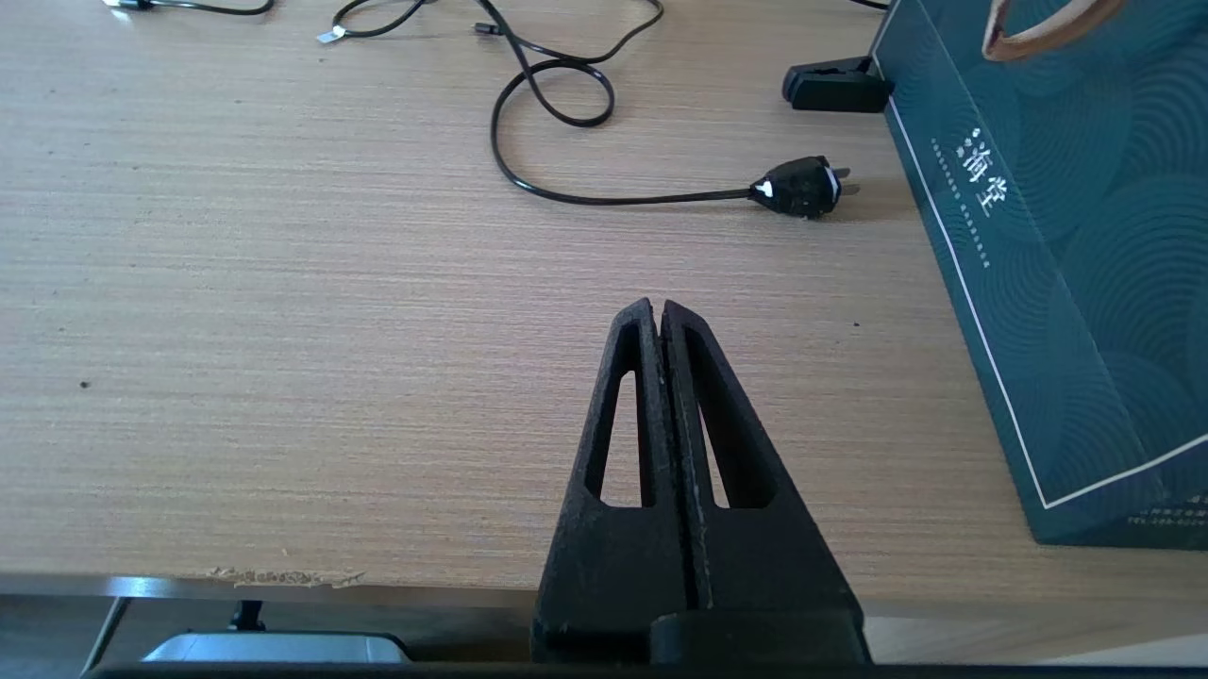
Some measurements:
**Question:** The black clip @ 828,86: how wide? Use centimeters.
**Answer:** 3.0 centimeters.

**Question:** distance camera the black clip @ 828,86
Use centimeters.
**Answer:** 36.1 centimeters.

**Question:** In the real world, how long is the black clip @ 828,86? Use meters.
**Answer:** 0.064 meters.

